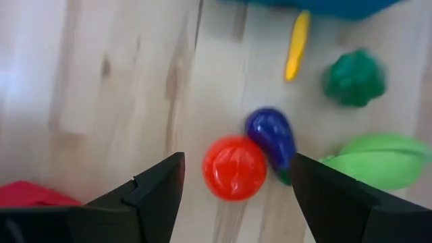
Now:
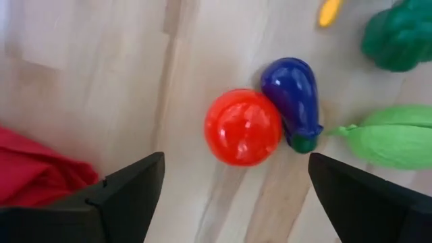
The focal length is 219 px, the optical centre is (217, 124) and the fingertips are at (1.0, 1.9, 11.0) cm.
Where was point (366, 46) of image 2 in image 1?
[328, 89]
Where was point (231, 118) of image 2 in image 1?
[222, 160]
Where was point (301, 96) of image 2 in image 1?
[279, 137]
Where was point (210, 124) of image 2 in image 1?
[206, 167]
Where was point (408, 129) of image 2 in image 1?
[376, 154]
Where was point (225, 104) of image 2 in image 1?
[216, 150]
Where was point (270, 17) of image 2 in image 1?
[247, 77]
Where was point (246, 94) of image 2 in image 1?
[232, 139]
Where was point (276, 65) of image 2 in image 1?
[255, 113]
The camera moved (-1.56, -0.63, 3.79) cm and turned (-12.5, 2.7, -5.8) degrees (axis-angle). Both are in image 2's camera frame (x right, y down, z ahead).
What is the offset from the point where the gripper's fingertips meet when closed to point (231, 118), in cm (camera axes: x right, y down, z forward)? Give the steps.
Same point in image 1: (222, 160)
Lens distortion: small
With the camera's turn undone = (222, 160) rotated by (12.5, -2.7, 5.8) degrees = (210, 112)
Shift in x = 210 - 231 = -21 px
Pixels from centre = 210 - 217 = -7 px
Depth = (focal length * move right - pixels from centre * move ahead) / shift = (219 * (-1.56) - (-7) * 3.79) / (-21) = (-341.64 - (-26.53)) / (-21) = -315.11 / (-21) = 15.0 cm
Right of the camera = (x - centre x) * depth / focal length = (231 - 217) * 15.0 / 219 = 1.0 cm
Down from the camera = (y - centre y) * depth / focal length = (118 - 124) * 15.0 / 219 = -0.4 cm
From the fingertips = (right, down, depth) - fingertips = (1.0, -0.4, 15.0) - (1.0, 1.9, 11.0) = (0.0, -2.3, 4.0) cm
Is that point where the fingertips would close? no
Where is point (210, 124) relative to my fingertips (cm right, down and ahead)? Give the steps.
Same point in image 1: (206, 167)
Lens distortion: small
With the camera's turn undone = (206, 167) rotated by (12.5, -2.7, 5.8) degrees = (194, 117)
Shift in x = 194 - 210 = -16 px
Pixels from centre = 194 - 217 = -23 px
Depth = (focal length * move right - pixels from centre * move ahead) / shift = (219 * (-1.56) - (-23) * 3.79) / (-16) = (-341.64 - (-87.17)) / (-16) = -254.47 / (-16) = 15.9 cm
Right of the camera = (x - centre x) * depth / focal length = (210 - 217) * 15.9 / 219 = -0.5 cm
Down from the camera = (y - centre y) * depth / focal length = (124 - 124) * 15.9 / 219 = 0.0 cm
From the fingertips = (right, down, depth) - fingertips = (-0.5, 0.0, 15.9) - (1.0, 1.9, 11.0) = (-1.5, -1.9, 4.9) cm
Is that point where the fingertips would close? no
